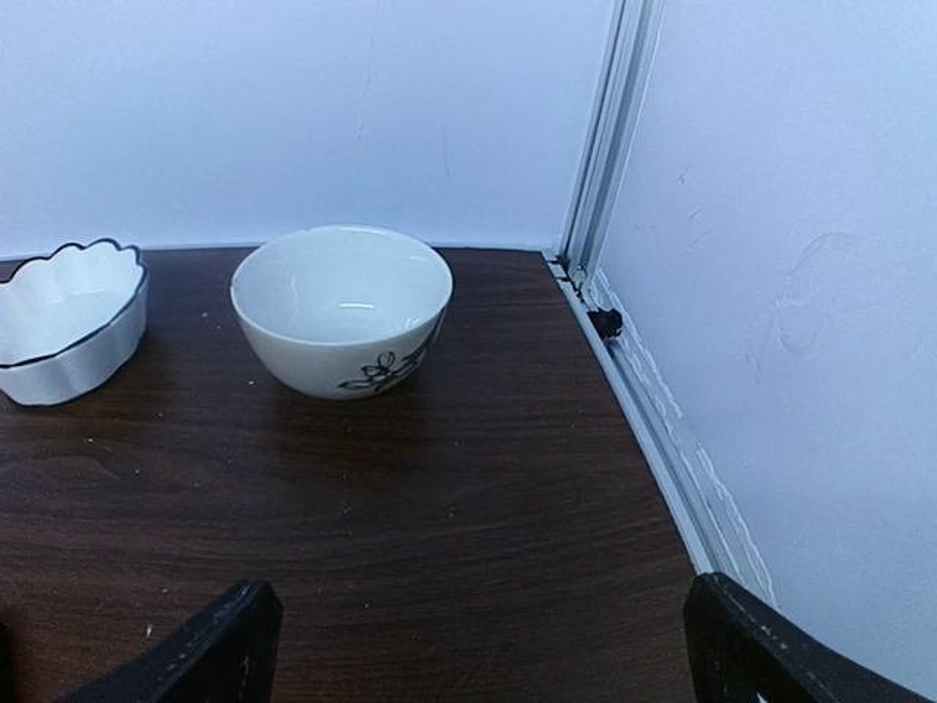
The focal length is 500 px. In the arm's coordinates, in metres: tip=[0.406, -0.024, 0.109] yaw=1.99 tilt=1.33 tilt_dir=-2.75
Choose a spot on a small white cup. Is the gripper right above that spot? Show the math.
Small white cup: at (340, 303)
Spot straight below the gripper: below the image
Gap right in the image ~ -0.078 m
Gap up in the image ~ 0.211 m
Image right, in the arm's axes = (cos(yaw), sin(yaw)) = (cos(1.99), sin(1.99)) = (-0.407, 0.913)
Image up, in the arm's axes = (-sin(yaw), cos(yaw)) = (-0.913, -0.407)
Move = gap right * image right + gap up * image up = -0.078 * (-0.407, 0.913) + 0.211 * (-0.913, -0.407) = (-0.161, -0.157) m
New position = tip + move = (0.406, -0.024) + (-0.161, -0.157) = (0.245, -0.181) m
Length of the move = sqrt((-0.161)**2 + (-0.157)**2) = 0.225 m
Lined up (within 0.02 m)? 0.225 >= 0.02, so no
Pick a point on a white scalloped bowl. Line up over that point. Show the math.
White scalloped bowl: at (73, 303)
Spot straight below the gripper: below the image
Gap right in the image ~ -0.288 m
Gap up in the image ~ 0.201 m
Image right, in the arm's axes = (cos(yaw), sin(yaw)) = (cos(1.99), sin(1.99)) = (-0.407, 0.913)
Image up, in the arm's axes = (-sin(yaw), cos(yaw)) = (-0.913, -0.407)
Move = gap right * image right + gap up * image up = -0.288 * (-0.407, 0.913) + 0.201 * (-0.913, -0.407) = (-0.066, -0.345) m
New position = tip + move = (0.406, -0.024) + (-0.066, -0.345) = (0.340, -0.369) m
Length of the move = sqrt((-0.066)**2 + (-0.345)**2) = 0.351 m
Lined up before the move (within 0.02 m)? 0.351 >= 0.02, so no
